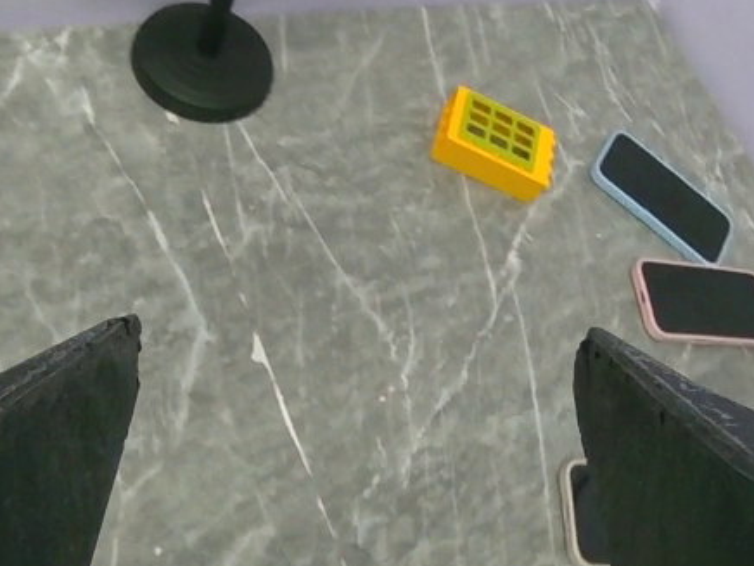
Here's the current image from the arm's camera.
How far from the tips of my gripper is the phone case at pixel 568,504 (cm)? No need to be exact. Reply in plain English.
My estimate: 44 centimetres.

